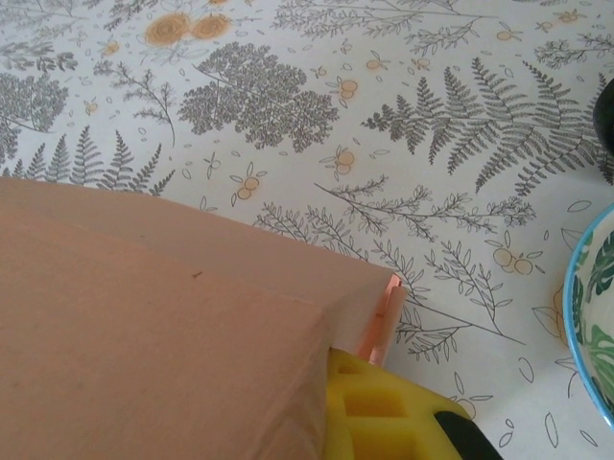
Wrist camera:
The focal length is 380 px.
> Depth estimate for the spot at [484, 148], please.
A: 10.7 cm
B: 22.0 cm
B
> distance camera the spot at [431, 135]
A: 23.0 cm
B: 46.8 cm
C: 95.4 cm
A
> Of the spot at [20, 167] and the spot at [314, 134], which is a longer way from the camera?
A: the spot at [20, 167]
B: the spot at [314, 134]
A
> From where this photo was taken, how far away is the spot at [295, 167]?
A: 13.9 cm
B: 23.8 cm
B
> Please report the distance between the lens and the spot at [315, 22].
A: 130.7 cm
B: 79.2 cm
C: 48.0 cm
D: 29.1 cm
D
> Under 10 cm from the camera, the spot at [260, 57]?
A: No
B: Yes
A
